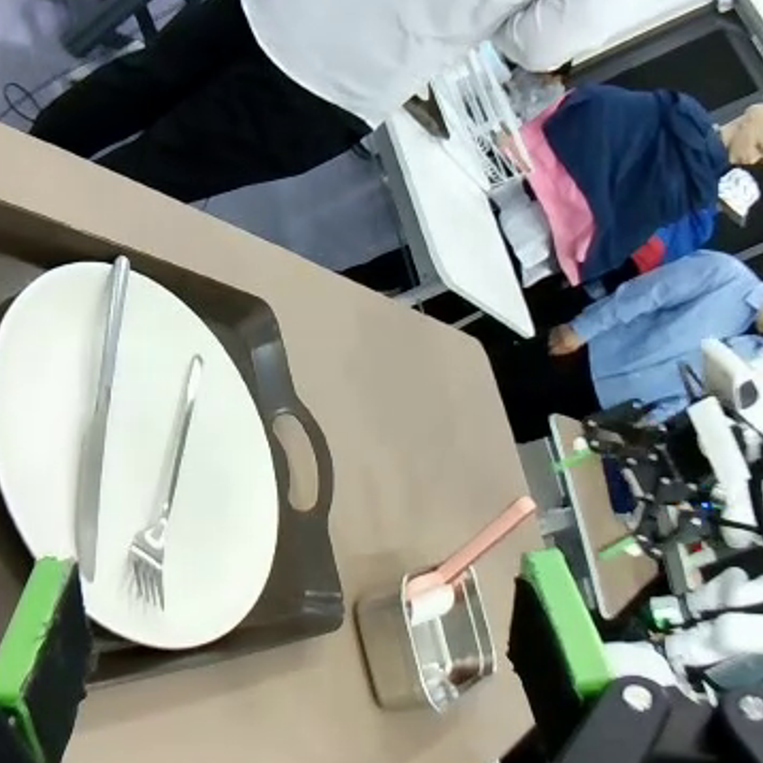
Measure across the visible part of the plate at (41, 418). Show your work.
Real size: about 25.1 cm
Edges: (63, 267), (198, 645)
Size in the image = sqrt((198 - 63)^2 + (645 - 267)^2) = 401 px
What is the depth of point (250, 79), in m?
1.09
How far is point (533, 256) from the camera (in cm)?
207.2
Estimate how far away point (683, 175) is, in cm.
188.5
